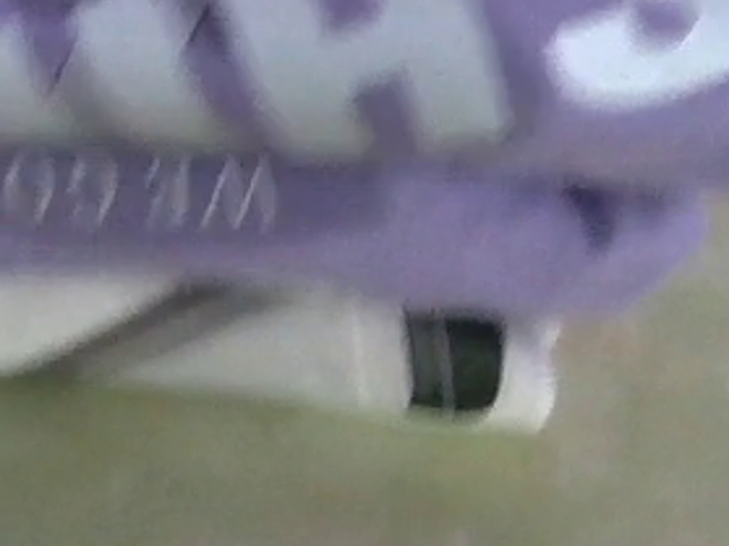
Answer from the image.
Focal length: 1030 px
Is point (288, 199) nearer the camera than point (403, 385) is? Answer: yes
Determine whether point (727, 440) is positioned farther from the camera than point (633, 22). Answer: yes
How far is point (142, 40) from point (252, 252)? Give it in centimetres. Round it. Answer: 5
Estimate the real-world distance between point (714, 361) and point (288, 199). Give it in centimetres. Round it. Answer: 11
What's the depth to point (252, 252)? Give it in centimetres. Round it. Answer: 16
How distant is point (633, 22) from point (727, 440)? Give it in centimetres. Round it. Answer: 11
